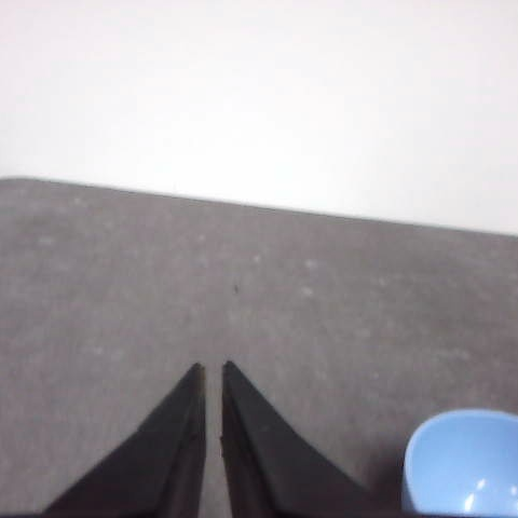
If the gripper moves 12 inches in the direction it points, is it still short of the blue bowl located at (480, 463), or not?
no

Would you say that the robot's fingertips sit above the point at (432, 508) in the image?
yes

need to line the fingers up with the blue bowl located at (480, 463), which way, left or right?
right

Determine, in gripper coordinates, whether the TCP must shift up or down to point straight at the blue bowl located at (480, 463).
down

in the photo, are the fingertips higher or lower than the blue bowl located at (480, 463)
higher

